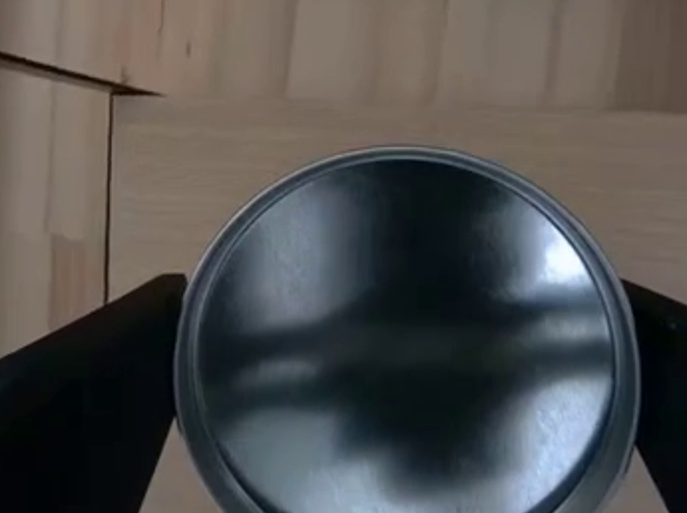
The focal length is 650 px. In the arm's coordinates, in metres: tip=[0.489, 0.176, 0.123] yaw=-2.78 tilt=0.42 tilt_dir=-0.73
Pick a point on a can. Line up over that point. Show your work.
Can: at (403, 342)
Spot straight below the gripper: (408, 313)
Error right in the picture: about 0.002 m
Error up in the picture: about -0.001 m
Picture right, in the arm's axes = (cos(yaw), sin(yaw)) = (cos(-2.78), sin(-2.78)) = (-0.935, -0.354)
Picture up, in the arm's axes = (-sin(yaw), cos(yaw)) = (0.354, -0.935)
Move = error right * picture right + error up * picture up = 0.002 * (-0.935, -0.354) + (-0.001) * (0.354, -0.935) = (-0.002, 0.000) m
Goal = tip + move = (0.489, 0.176) + (-0.002, 0.000) = (0.487, 0.176) m
Length of the move = sqrt((-0.002)^2 + 0.000^2) = 0.002 m
Already lined up (within 0.02 m)? 0.002 < 0.02, so yes
